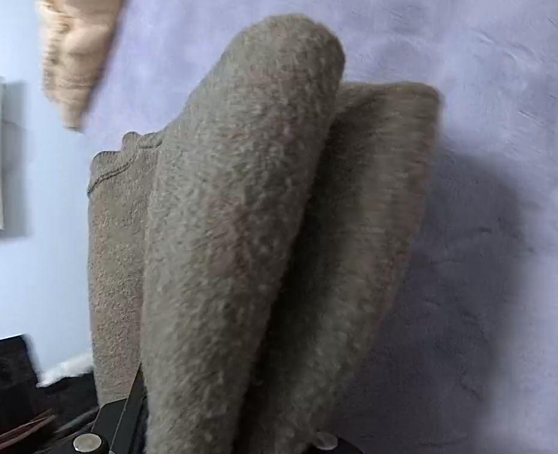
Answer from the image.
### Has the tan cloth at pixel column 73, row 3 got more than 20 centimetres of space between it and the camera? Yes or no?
yes

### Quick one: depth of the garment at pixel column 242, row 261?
6.4 centimetres

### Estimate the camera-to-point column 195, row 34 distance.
28.5 centimetres

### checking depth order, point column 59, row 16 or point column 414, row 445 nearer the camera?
point column 414, row 445

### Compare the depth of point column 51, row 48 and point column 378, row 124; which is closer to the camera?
point column 378, row 124

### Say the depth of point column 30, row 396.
19.3 centimetres

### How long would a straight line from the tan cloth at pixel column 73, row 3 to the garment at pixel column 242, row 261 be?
66.3 centimetres

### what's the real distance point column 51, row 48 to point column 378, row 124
80.2 centimetres

